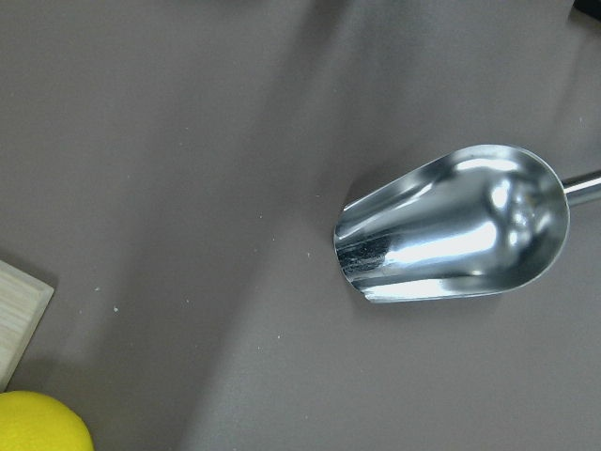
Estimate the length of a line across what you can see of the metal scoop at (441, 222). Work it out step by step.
Physical size: about 15.1 cm
Edge pixels: (335, 231), (568, 213)
Size in pixels = sqrt((568 - 335)^2 + (231 - 213)^2) = 234 px
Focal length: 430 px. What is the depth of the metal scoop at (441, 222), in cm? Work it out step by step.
Distance from the camera = focal length * physical size / size in pixels = 430 * 15.1 / 234 = 27.7 cm
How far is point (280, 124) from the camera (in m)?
0.316
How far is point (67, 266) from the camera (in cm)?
31.3
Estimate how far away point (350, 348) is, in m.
0.316
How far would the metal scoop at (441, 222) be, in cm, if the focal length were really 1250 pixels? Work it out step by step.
Distance from the camera = focal length * physical size / size in pixels = 1250 * 15.1 / 234 = 80.7 cm
